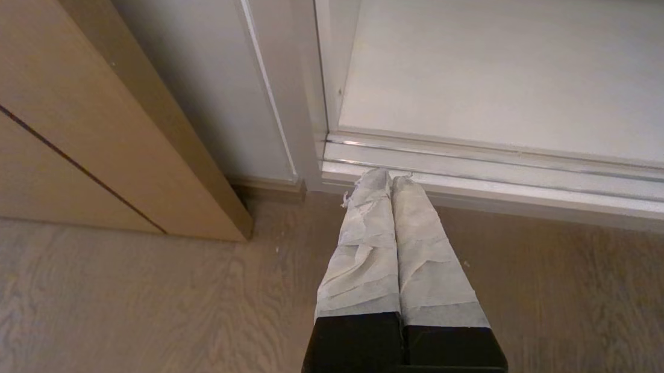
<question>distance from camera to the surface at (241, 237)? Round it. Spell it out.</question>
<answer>twenty-nine inches</answer>
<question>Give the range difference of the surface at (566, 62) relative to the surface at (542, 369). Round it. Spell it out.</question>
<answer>eight inches</answer>
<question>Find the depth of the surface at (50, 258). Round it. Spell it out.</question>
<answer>thirty inches</answer>
